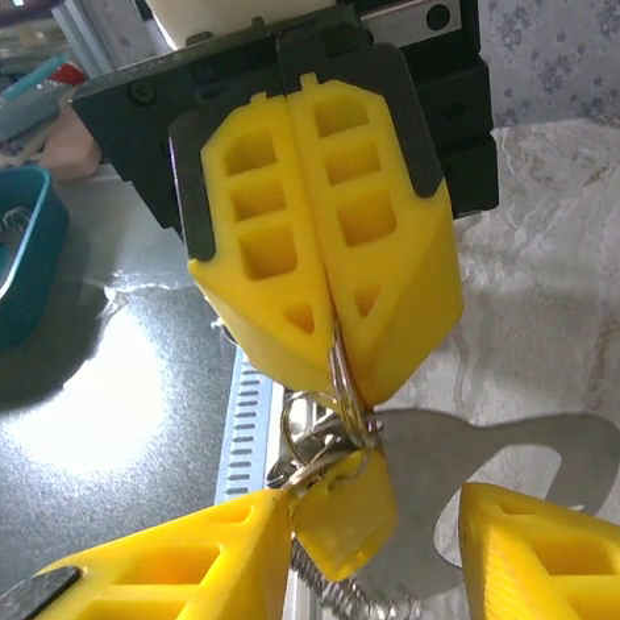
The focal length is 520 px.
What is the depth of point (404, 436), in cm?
41.7
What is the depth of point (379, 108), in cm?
10.2
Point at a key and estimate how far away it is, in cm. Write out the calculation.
Location: (345, 516)
Opposite edges: (304, 548), (391, 483)
Size in the image = sqrt((391 - 304)^2 + (548 - 483)^2) = 109 px
Physical size ≈ 2.0 cm
Depth = focal length * physical size / size in the image = 520 * 2.0 / 109 = 9.5 cm
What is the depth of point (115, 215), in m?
0.639
